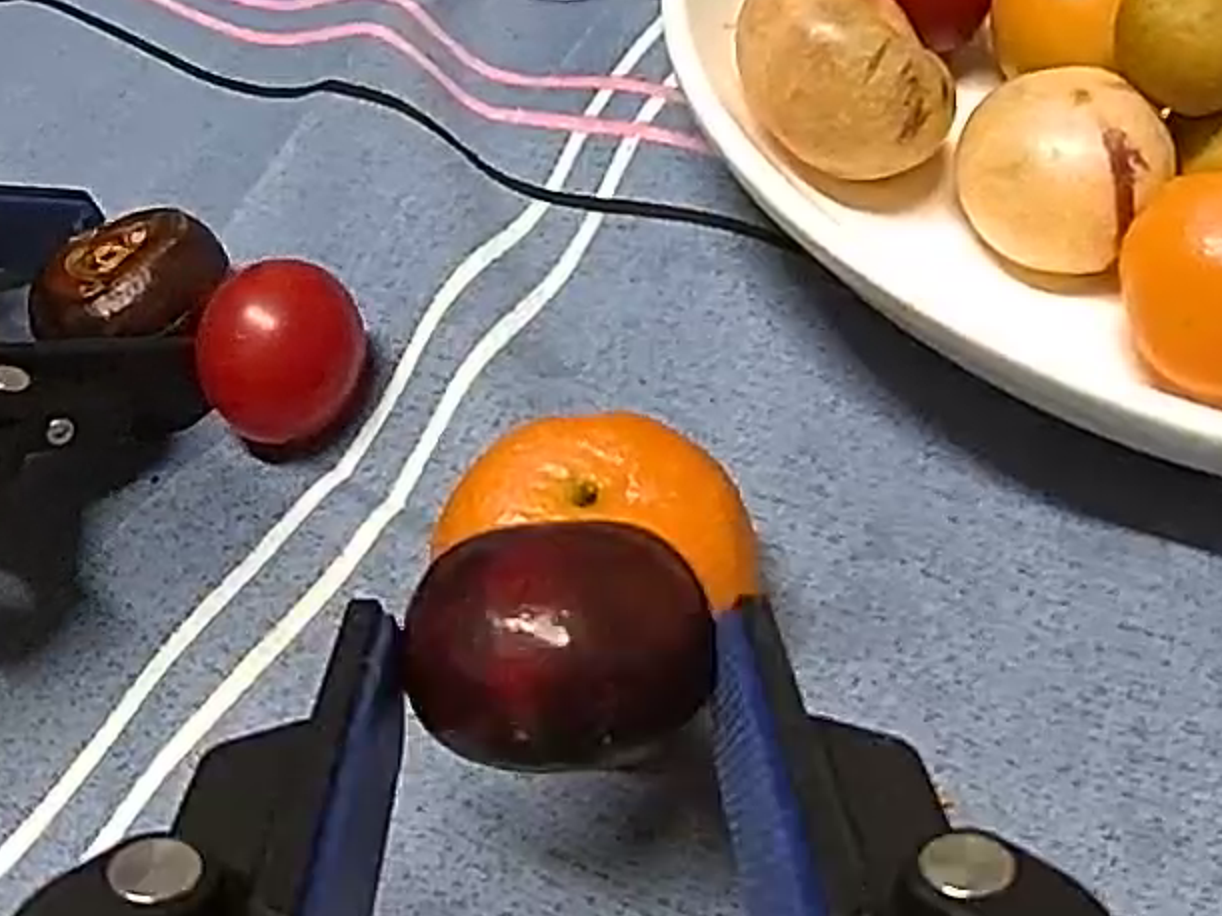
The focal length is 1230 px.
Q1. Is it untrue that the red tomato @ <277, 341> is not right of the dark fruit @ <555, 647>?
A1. no

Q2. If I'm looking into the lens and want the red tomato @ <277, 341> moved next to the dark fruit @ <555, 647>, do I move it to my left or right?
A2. left

